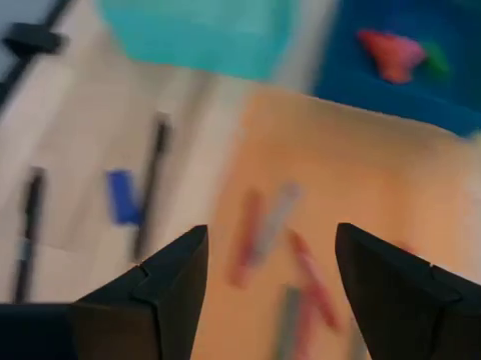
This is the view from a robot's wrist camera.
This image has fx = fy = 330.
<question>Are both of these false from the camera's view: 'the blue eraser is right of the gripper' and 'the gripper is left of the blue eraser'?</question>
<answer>Yes</answer>
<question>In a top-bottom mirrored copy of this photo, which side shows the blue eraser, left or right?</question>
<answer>Left</answer>
